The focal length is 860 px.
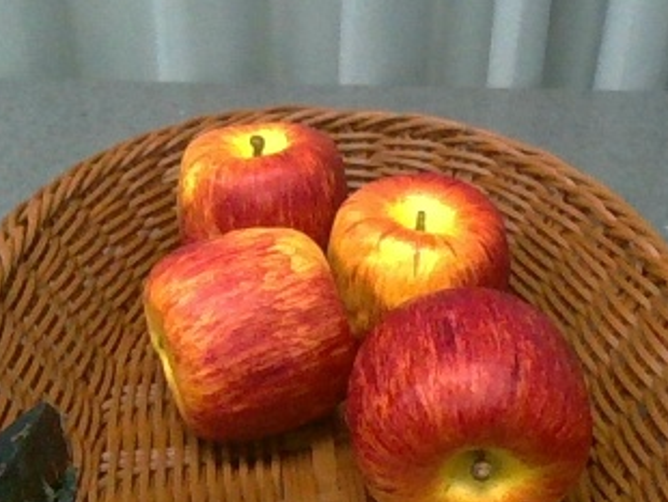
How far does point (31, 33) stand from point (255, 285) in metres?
0.45

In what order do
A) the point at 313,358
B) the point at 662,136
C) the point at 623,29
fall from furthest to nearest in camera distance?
the point at 623,29
the point at 662,136
the point at 313,358

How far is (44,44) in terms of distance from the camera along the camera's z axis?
63.9cm

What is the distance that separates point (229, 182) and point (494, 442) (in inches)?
5.78

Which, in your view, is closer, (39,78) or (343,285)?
(343,285)

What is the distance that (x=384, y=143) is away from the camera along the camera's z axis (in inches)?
15.51

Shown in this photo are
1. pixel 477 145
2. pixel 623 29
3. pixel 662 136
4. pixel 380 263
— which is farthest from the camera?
pixel 623 29

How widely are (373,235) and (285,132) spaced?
0.07 m

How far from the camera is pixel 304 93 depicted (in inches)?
24.67

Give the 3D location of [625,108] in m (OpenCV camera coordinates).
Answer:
(0.204, -0.100, 0.598)

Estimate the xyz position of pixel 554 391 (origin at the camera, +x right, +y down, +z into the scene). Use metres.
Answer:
(0.058, 0.037, 0.226)

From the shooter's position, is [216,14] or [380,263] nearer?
[380,263]

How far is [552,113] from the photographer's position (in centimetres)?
59.1

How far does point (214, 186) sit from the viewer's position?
322 millimetres

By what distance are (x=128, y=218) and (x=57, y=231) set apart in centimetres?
4.1

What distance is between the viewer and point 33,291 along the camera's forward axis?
30.1cm

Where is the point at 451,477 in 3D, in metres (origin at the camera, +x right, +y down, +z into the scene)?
(0.032, 0.062, 0.236)

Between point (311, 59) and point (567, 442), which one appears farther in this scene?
point (311, 59)

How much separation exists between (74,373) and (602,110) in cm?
42.5

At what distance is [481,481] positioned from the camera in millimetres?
238

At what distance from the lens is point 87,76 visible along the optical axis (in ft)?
2.19

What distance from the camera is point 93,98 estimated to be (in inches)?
23.81

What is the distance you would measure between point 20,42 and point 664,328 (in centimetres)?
51.8
